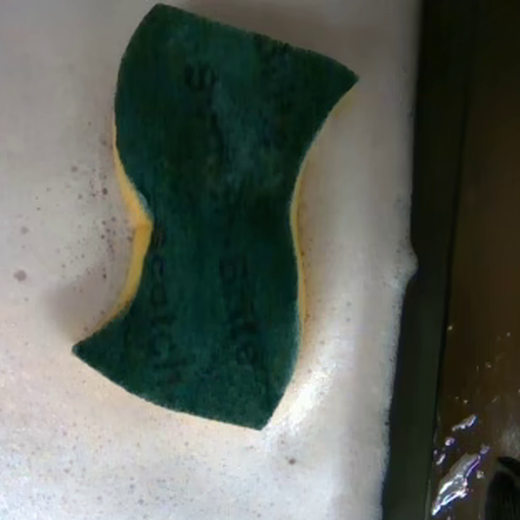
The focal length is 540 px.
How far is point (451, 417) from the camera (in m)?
0.210
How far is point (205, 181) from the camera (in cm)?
16.3
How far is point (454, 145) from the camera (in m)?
0.183
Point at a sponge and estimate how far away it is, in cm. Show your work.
Pixel: (228, 97)
Edge pixels: (166, 406), (246, 32)
Apparent size = √((246 - 166)² + (406 - 32)²) = 382 px
True size ≈ 11.3 cm
Distance from the camera = focal length · true size / apparent size = 540 · 11.3 / 382 = 16.0 cm
